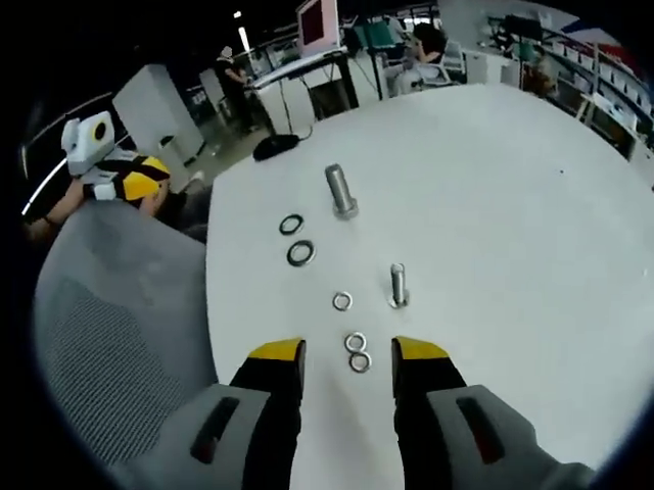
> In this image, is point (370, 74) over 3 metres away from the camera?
no
